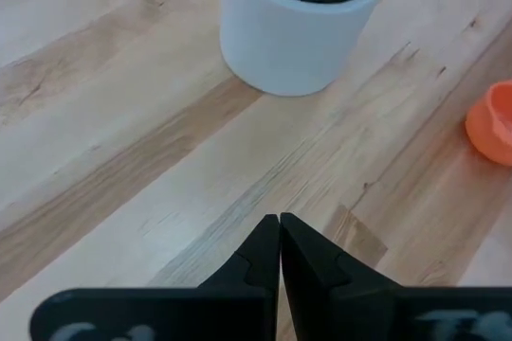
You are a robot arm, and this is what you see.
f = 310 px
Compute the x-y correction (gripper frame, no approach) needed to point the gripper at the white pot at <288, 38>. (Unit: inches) The gripper should go 0.5 inches right and 2.7 inches up.
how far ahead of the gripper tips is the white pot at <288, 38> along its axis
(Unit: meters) 0.096 meters more.
